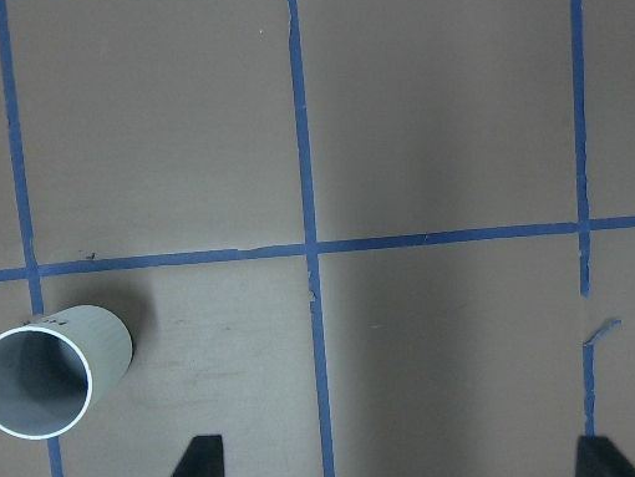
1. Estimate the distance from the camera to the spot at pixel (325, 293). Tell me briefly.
Somewhere near 19.9 inches.
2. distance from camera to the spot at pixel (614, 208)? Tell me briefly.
Approximately 19.4 inches.
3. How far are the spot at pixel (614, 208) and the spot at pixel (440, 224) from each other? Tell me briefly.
That's roughly 6.1 inches.
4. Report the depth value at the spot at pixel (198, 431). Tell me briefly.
20.3 inches, roughly.
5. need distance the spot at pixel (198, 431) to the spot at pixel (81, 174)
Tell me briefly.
roughly 9.6 inches
